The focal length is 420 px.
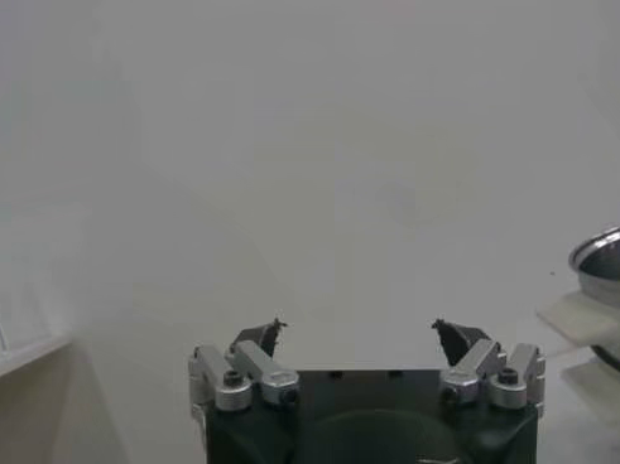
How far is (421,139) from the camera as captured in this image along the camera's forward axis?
610 millimetres

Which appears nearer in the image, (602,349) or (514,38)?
(602,349)

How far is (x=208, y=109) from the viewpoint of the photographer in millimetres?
622

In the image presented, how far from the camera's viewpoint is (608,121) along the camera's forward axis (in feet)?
1.926

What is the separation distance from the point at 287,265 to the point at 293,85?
0.270 m

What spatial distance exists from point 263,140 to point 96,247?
0.307m

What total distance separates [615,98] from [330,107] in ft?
1.387

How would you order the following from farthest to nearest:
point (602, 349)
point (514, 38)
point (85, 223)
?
point (85, 223) > point (514, 38) > point (602, 349)

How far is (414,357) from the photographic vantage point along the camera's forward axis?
659mm

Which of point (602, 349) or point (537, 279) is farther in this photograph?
point (537, 279)

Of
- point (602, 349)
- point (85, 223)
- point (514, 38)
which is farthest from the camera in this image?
point (85, 223)

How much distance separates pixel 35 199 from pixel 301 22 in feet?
1.573

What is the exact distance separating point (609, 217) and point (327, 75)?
0.484 m

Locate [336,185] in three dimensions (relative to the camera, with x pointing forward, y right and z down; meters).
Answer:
(0.627, 0.041, -0.069)

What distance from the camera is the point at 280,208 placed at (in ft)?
2.089

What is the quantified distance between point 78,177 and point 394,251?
492mm

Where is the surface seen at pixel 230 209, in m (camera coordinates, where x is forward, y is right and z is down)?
(0.641, -0.119, -0.033)

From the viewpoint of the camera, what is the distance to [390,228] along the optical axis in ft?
2.073

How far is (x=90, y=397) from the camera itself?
696 millimetres

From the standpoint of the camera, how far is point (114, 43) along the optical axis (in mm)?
618

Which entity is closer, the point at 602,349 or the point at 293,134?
the point at 602,349

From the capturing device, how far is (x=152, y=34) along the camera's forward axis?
61.3 cm

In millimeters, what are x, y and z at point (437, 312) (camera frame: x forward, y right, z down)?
(647, 203, 127)
